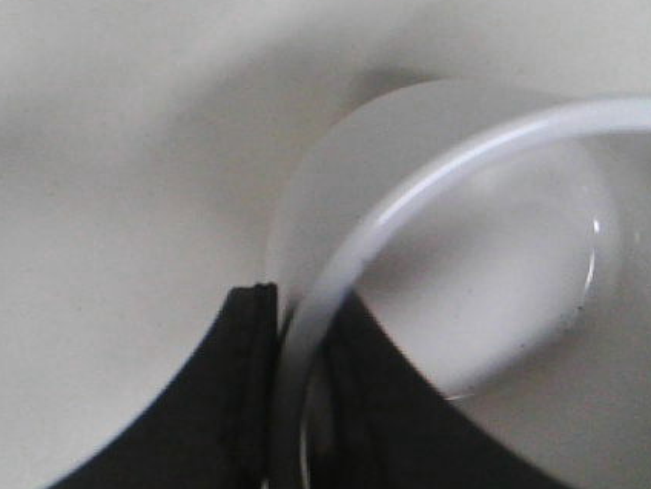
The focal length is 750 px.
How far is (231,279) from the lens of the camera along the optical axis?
203mm

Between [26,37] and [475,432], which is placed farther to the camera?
[26,37]

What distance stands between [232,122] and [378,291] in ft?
0.194

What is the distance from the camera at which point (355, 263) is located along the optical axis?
3.91 inches

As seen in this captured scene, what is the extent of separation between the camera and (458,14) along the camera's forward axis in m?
0.206

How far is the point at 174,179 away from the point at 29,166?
3.7cm

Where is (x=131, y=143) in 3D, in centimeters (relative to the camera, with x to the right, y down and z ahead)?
(-5.1, -2.6, 19.6)

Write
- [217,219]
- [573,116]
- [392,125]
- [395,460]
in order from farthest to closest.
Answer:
[217,219] → [392,125] → [573,116] → [395,460]

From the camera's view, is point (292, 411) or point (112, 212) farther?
point (112, 212)

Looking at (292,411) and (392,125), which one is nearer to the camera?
(292,411)

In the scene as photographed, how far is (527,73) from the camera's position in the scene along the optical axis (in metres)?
0.211

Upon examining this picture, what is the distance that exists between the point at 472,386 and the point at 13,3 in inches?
6.02

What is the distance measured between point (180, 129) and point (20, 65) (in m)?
0.044

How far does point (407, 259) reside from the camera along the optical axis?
188mm

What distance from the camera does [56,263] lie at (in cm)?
19.5

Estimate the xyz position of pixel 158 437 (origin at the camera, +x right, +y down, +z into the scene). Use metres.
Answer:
(-0.017, 0.019, 0.078)

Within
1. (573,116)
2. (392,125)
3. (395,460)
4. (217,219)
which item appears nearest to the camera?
(395,460)

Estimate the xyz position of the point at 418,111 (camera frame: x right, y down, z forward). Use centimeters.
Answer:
(2.3, -3.2, 18.1)

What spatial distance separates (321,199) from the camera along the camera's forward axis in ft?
0.577

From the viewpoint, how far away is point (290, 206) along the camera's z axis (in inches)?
7.53

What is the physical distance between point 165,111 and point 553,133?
0.123 meters

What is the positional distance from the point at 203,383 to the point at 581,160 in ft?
0.388

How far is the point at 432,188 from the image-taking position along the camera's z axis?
9.7cm
